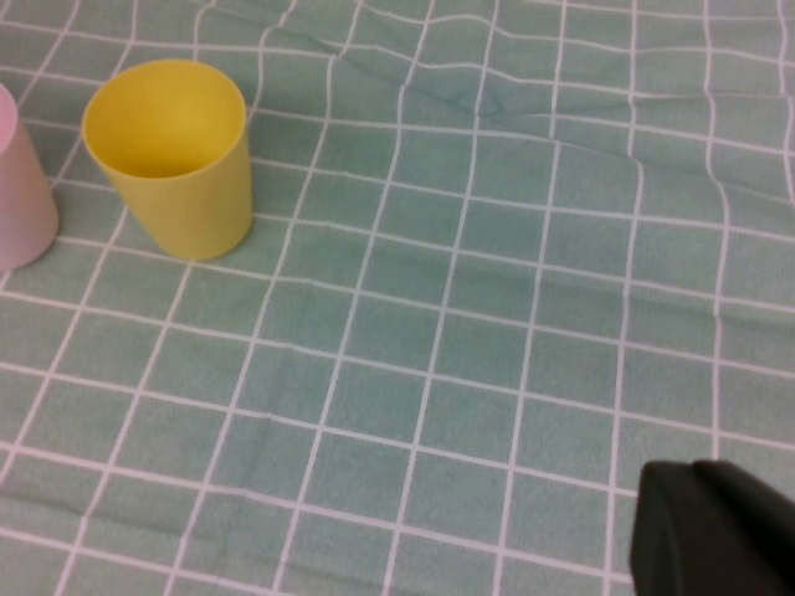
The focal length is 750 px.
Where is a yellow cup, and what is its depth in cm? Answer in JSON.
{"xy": [170, 155], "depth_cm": 41.9}
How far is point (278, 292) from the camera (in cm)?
41.5
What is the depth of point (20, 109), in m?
0.475
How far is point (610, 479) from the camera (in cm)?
36.9
